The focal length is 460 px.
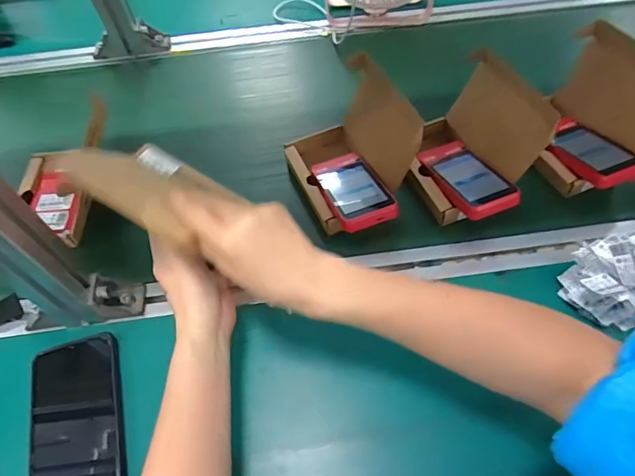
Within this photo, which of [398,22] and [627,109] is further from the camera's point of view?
[398,22]

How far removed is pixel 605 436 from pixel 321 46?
0.663 m

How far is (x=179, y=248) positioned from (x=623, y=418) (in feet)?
0.977

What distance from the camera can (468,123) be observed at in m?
0.538

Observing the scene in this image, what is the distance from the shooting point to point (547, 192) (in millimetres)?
538

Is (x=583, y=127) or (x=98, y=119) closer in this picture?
(x=98, y=119)

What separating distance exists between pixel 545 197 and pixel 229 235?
1.288ft

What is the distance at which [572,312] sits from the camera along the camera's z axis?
45.5cm

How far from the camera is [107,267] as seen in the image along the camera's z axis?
0.502 metres

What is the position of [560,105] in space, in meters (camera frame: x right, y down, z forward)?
(0.331, -0.181, 0.617)

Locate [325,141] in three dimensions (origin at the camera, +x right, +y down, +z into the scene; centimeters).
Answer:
(1.0, -12.5, 58.9)

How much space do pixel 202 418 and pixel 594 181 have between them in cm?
47.5

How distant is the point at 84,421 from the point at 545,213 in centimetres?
54.4

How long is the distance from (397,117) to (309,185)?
126 mm

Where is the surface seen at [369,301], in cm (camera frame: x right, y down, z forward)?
(3.9, 4.7, 33.7)

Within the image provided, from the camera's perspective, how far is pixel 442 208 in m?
0.501

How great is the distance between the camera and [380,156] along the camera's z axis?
1.697ft

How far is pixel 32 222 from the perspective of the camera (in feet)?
1.231

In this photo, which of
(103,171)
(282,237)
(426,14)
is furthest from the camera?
(426,14)

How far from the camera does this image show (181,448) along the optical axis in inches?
13.32

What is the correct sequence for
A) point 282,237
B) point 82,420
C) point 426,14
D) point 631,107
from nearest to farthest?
point 282,237 < point 82,420 < point 631,107 < point 426,14

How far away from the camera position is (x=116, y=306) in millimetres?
463

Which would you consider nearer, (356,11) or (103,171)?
(103,171)
